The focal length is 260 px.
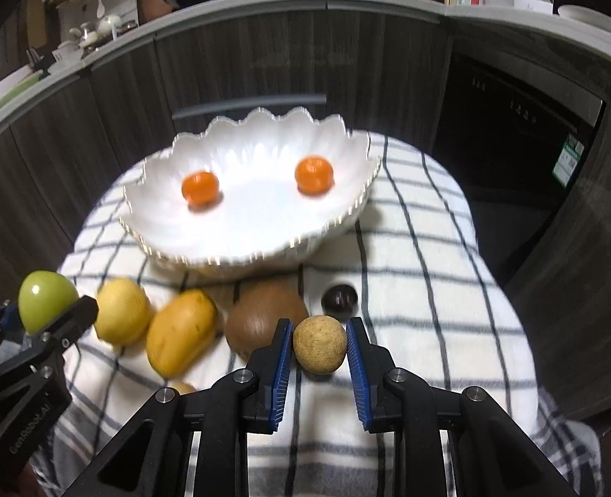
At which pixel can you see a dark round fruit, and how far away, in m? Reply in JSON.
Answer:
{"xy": [339, 300], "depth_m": 0.200}

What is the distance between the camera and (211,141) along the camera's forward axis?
349 millimetres

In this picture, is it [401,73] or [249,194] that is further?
[401,73]

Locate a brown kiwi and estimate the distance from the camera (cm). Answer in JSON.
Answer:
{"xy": [266, 322], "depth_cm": 16.4}

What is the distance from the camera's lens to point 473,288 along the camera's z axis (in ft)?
0.713

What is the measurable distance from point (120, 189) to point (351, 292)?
43.1 centimetres

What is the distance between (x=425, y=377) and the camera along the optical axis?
0.169 metres

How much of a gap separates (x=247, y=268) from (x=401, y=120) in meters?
0.871

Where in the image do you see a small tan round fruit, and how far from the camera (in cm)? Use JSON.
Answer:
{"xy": [320, 344], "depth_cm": 10.6}

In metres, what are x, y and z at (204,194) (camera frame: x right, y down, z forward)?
(-0.118, -0.063, 0.287)

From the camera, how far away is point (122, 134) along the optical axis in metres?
0.861

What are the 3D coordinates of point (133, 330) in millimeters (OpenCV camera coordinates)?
(-147, 68, 180)

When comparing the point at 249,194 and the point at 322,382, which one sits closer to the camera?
the point at 322,382

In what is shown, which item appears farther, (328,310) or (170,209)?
(170,209)

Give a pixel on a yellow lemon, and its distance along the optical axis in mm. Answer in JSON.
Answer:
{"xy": [121, 311], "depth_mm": 172}

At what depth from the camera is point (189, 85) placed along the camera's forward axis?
2.437 feet

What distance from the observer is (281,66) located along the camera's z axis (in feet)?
2.321

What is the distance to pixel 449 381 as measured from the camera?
0.536ft

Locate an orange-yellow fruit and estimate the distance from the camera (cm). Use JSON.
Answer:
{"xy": [181, 332], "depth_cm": 17.3}

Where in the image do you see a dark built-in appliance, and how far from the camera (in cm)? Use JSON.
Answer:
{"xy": [515, 134], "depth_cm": 38.2}

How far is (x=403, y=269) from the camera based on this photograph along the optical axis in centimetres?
24.0

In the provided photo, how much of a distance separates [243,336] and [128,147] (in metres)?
1.180

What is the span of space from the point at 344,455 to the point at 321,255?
0.590 ft
